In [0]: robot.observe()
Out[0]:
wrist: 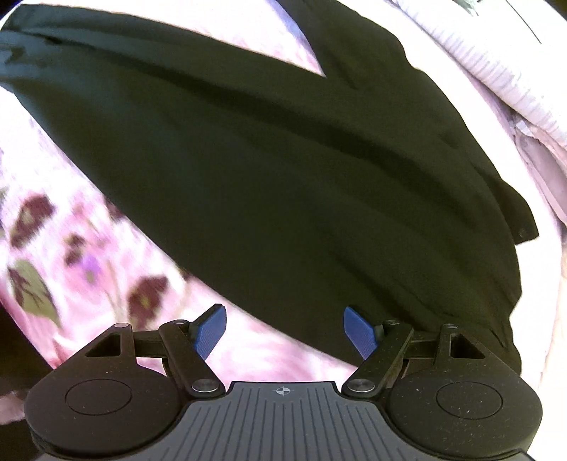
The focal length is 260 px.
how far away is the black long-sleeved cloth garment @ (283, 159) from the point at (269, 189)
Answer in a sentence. Taking depth into account, the point at (269, 189) and the black long-sleeved cloth garment @ (283, 159) are 3.5 cm apart.
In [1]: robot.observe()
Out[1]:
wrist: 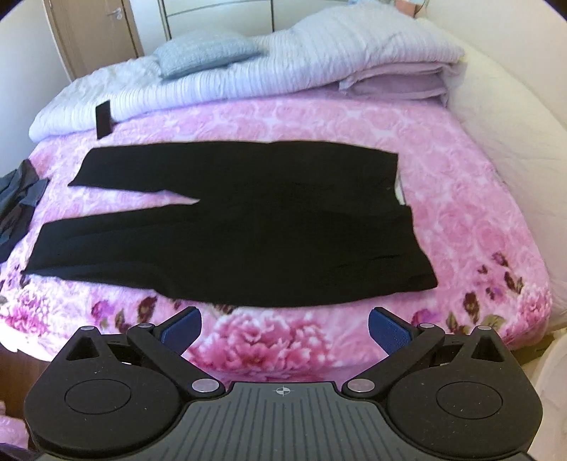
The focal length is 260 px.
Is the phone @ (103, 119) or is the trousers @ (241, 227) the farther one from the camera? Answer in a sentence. Checking the phone @ (103, 119) against the trousers @ (241, 227), the farther from the camera turns out to be the phone.
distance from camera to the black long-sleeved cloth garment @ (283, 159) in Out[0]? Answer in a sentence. The estimated depth of the black long-sleeved cloth garment @ (283, 159) in Out[0] from the camera is 25.0 cm.
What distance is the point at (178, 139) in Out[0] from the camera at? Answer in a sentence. Looking through the camera, the point at (178, 139) in Out[0] is about 23.0 cm away.
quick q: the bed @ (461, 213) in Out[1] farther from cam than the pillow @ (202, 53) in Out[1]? no
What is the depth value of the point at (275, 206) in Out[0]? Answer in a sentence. Seen from the camera, the point at (275, 206) in Out[0] lies at a depth of 24.4 cm.
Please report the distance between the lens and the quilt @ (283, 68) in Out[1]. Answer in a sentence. The quilt @ (283, 68) in Out[1] has a depth from the camera of 75.0 cm.
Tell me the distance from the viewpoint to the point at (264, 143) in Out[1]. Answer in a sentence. The z-distance from the camera to the point at (264, 143) in Out[1] is 67.4 cm.
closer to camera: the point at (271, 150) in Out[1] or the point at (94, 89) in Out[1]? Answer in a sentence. Of the point at (94, 89) in Out[1] and the point at (271, 150) in Out[1], the one nearer the lens is the point at (271, 150) in Out[1].
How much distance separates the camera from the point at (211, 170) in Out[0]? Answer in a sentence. The depth of the point at (211, 170) in Out[0] is 23.5 cm.
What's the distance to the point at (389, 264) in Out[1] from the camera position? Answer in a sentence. The camera sees the point at (389, 264) in Out[1] at a depth of 46.0 cm.
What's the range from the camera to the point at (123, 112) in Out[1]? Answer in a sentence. Looking through the camera, the point at (123, 112) in Out[1] is about 82.6 cm away.
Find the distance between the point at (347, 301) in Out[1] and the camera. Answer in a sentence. In camera coordinates, the point at (347, 301) in Out[1] has a depth of 43.8 cm.
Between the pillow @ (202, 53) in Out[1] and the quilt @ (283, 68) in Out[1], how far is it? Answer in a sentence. The direct distance between the quilt @ (283, 68) in Out[1] and the pillow @ (202, 53) in Out[1] works out to 32.4 cm.
